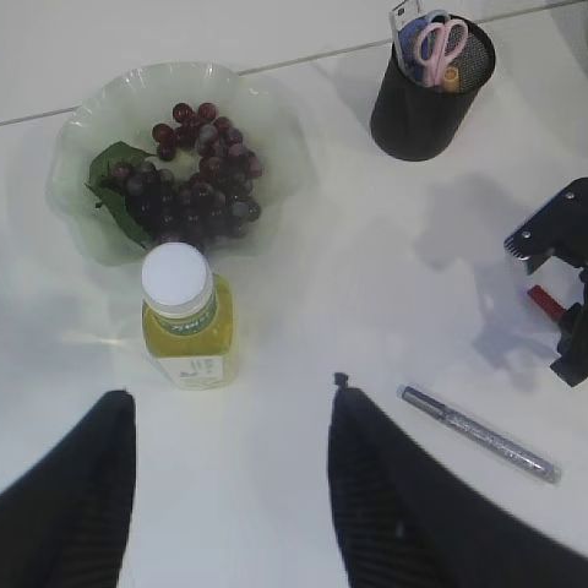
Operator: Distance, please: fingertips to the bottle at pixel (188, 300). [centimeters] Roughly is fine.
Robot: 21cm
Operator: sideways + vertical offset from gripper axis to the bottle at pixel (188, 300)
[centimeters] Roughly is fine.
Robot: 2cm to the left, then 6cm down
